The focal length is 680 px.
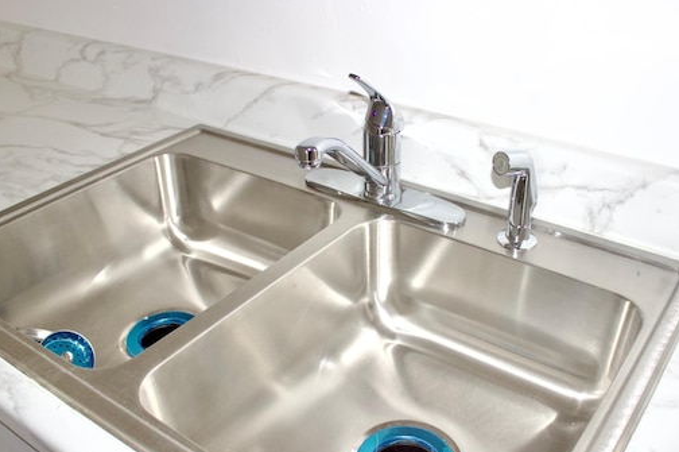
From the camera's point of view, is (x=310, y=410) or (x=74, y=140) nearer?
(x=310, y=410)

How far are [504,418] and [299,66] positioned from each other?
66 centimetres

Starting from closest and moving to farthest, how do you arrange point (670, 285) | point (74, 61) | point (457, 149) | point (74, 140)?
point (670, 285), point (457, 149), point (74, 140), point (74, 61)

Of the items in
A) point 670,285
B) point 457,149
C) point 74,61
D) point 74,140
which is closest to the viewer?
point 670,285

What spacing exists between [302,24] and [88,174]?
42 cm

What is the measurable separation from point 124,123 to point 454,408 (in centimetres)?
81

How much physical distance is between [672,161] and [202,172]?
722mm

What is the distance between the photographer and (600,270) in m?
0.84

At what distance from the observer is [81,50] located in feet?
4.70

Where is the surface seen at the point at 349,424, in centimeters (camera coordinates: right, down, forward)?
(1, 25, 86)

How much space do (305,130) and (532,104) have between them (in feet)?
1.29

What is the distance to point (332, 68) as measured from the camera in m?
1.11

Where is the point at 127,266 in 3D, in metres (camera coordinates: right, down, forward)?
(-0.35, 0.07, 1.12)

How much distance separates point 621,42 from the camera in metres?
0.83

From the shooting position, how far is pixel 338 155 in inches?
35.4

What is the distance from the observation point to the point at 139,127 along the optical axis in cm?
126

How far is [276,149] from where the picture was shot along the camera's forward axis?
1158 mm

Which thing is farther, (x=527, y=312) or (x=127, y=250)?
(x=127, y=250)

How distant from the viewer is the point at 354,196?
39.4 inches

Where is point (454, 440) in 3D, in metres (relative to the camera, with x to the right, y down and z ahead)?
(0.14, 0.27, 0.83)

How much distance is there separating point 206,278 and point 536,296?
537mm

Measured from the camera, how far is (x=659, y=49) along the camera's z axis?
31.9 inches

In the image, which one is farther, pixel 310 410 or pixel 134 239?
pixel 134 239
